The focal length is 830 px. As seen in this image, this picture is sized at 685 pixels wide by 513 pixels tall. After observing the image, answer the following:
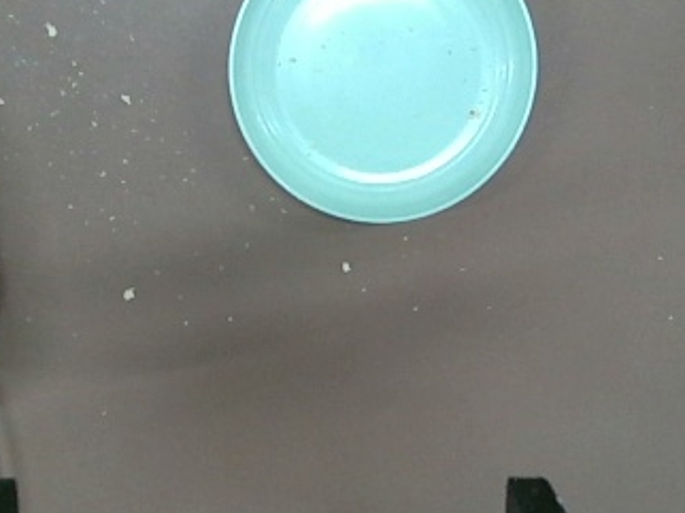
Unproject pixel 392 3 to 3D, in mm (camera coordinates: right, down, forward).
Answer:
(32, -164, 522)

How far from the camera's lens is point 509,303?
58.6 centimetres

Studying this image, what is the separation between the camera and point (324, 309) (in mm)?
578

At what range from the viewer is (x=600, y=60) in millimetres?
547

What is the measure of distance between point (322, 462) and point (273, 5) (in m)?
0.322

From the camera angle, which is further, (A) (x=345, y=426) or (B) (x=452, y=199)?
(A) (x=345, y=426)

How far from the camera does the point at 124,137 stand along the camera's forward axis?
1.768 ft

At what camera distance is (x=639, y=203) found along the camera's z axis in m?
0.573

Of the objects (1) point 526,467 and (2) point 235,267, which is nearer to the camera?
(2) point 235,267

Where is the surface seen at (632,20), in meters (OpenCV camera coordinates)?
(0.193, -0.157, 0.541)

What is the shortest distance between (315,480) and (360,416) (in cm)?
5.8

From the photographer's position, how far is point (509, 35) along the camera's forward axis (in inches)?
20.58

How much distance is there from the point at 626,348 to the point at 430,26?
0.268 metres

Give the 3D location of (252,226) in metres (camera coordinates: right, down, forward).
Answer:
(-0.062, -0.021, 0.560)

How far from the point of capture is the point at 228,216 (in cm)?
55.7

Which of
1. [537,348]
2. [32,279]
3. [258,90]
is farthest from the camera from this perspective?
[537,348]

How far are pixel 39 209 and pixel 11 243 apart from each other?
3.1cm

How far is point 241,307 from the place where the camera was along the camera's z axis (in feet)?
1.881

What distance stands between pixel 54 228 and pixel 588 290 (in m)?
0.371

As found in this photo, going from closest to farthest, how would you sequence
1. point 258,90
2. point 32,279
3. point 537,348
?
1. point 258,90
2. point 32,279
3. point 537,348

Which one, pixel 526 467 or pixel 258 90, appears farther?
pixel 526 467

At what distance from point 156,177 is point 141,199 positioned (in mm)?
18

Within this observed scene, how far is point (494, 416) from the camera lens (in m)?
0.606
